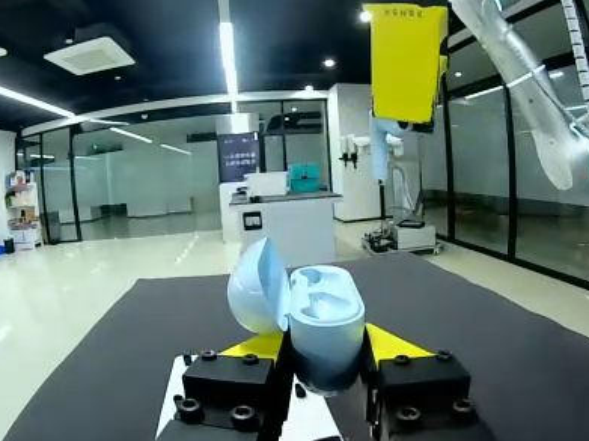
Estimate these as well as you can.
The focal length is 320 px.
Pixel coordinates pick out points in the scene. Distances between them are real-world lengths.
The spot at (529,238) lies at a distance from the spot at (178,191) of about 498 centimeters.
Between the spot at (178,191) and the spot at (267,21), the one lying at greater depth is the spot at (178,191).
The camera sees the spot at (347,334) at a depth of 9 centimeters.
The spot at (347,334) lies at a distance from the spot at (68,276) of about 382 centimeters.
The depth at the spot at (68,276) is 286 centimeters.
